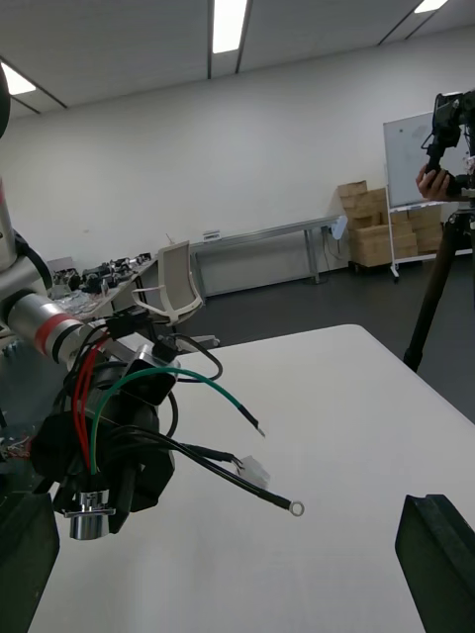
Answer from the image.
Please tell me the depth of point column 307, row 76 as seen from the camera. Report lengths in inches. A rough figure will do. Approx. 199 in
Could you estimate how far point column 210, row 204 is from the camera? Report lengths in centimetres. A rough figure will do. Approx. 537 cm
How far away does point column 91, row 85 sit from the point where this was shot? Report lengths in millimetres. Approx. 4638 mm
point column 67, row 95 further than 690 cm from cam No
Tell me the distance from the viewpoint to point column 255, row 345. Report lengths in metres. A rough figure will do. Approx. 1.20 m
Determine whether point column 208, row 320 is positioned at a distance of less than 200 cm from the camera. No
